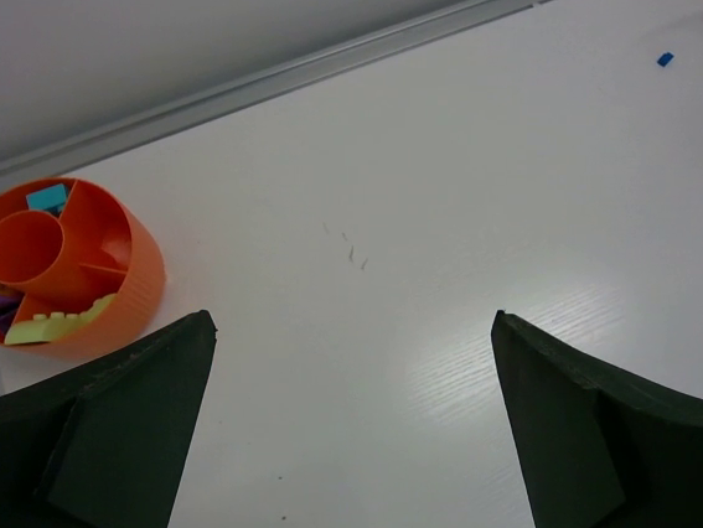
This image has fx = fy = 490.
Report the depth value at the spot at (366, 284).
About 49.1 centimeters.
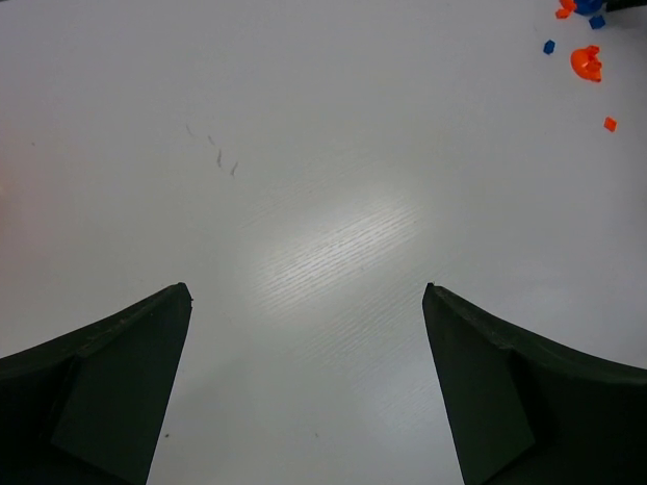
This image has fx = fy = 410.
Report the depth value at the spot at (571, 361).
About 7.7 centimeters.
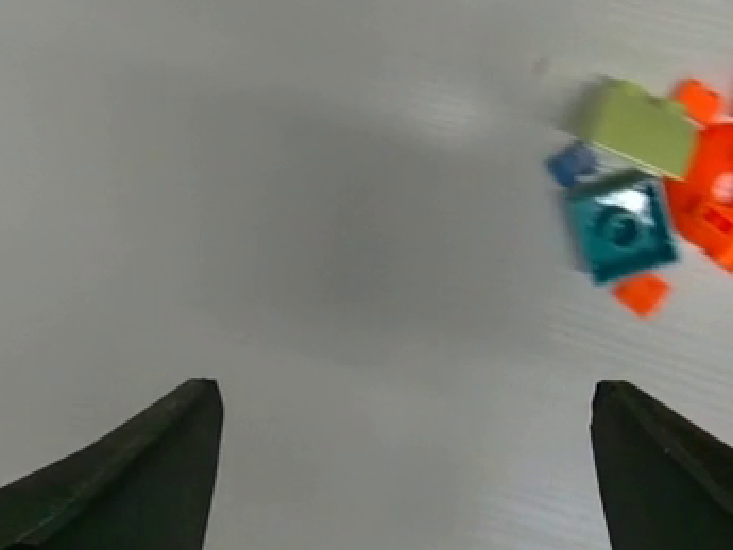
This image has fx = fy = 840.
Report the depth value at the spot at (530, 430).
About 32.9 centimeters.
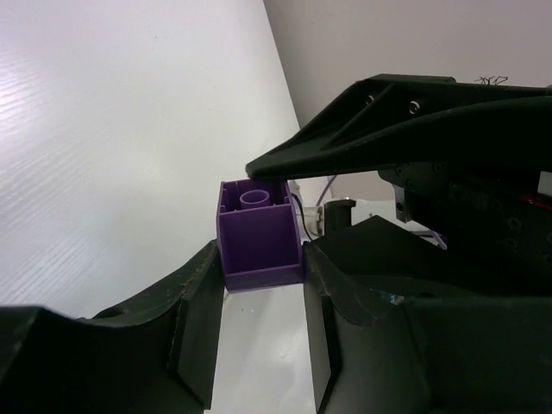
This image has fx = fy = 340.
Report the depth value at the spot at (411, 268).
About 15.9 centimeters.
